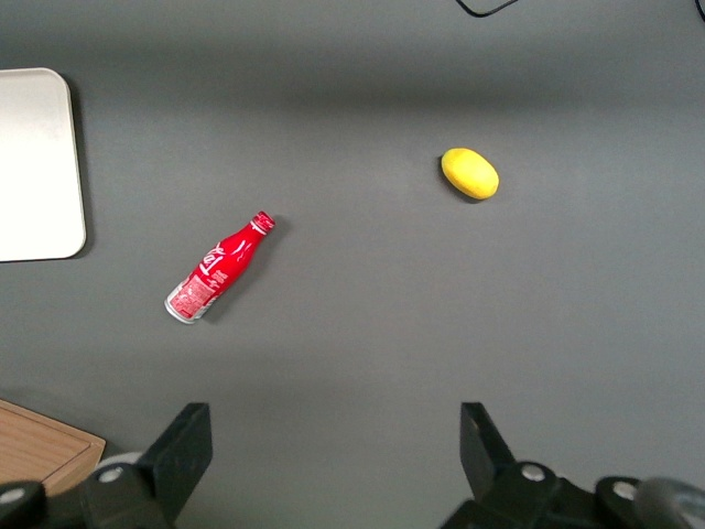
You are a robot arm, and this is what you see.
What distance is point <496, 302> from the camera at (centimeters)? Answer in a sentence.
Point <496, 302> sits about 60.1 centimeters away.
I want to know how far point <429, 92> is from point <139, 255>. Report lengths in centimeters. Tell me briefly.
Straight line: 43.8 centimeters.
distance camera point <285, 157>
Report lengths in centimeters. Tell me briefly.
Somewhere near 57.4 centimeters.
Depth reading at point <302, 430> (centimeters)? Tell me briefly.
Maybe 62.4 centimeters.
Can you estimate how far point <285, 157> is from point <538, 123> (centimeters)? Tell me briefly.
Close to 33.2 centimeters.
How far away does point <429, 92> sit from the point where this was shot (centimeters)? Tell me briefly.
Approximately 56.8 centimeters.
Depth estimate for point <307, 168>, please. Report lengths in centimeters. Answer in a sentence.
I'd say 57.6 centimeters.
